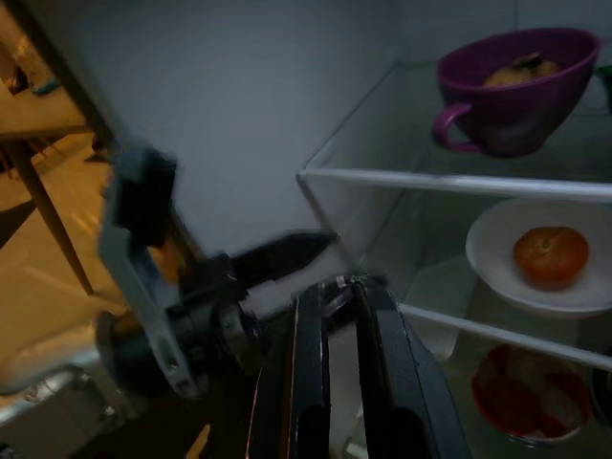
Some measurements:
Query: what is distance of pixel [227, 234] to the camera
Result: 292 mm
Query: what is distance of pixel [539, 297] to the camera
Result: 338 mm
Query: what is distance of pixel [169, 342] to the camera
Result: 179 mm
